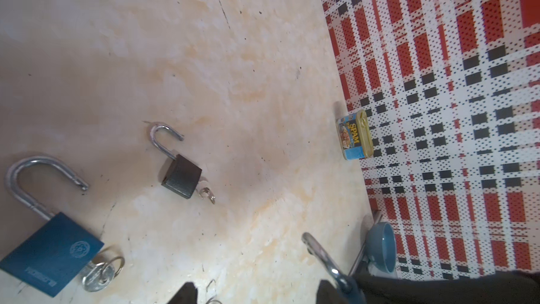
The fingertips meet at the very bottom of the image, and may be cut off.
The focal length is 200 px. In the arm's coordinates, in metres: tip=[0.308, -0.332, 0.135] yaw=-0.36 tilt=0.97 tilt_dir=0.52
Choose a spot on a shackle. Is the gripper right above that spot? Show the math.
Shackle: pixel (28, 200)
Spot straight below the gripper: (160, 262)
Offset right in the image ≈ -0.087 m
Offset up in the image ≈ 0.045 m
Image right, in the arm's axes = (cos(yaw), sin(yaw)) = (cos(-0.36), sin(-0.36)) = (0.936, -0.352)
Image up, in the arm's axes = (-sin(yaw), cos(yaw)) = (0.352, 0.936)
Move = offset right × image right + offset up × image up = -0.087 × (0.936, -0.352) + 0.045 × (0.352, 0.936) = (-0.066, 0.073) m
Target = tip + move = (0.308, -0.332) + (-0.066, 0.073) = (0.242, -0.259) m
Length of the move = √((-0.066)² + 0.073²) = 0.098 m
Lined up (within 0.02 m)? 0.098 ≥ 0.02, so no
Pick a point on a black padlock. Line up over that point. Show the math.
Black padlock: pixel (181, 179)
Spot straight below the gripper: (160, 262)
Offset right in the image ≈ 0.007 m
Offset up in the image ≈ 0.070 m
Image right, in the arm's axes = (cos(yaw), sin(yaw)) = (cos(-0.36), sin(-0.36)) = (0.936, -0.352)
Image up, in the arm's axes = (-sin(yaw), cos(yaw)) = (0.352, 0.936)
Move = offset right × image right + offset up × image up = 0.007 × (0.936, -0.352) + 0.070 × (0.352, 0.936) = (0.031, 0.063) m
Target = tip + move = (0.308, -0.332) + (0.031, 0.063) = (0.339, -0.269) m
Length of the move = √(0.031² + 0.063²) = 0.070 m
Lined up before moving (within 0.02 m)? 0.070 ≥ 0.02, so no
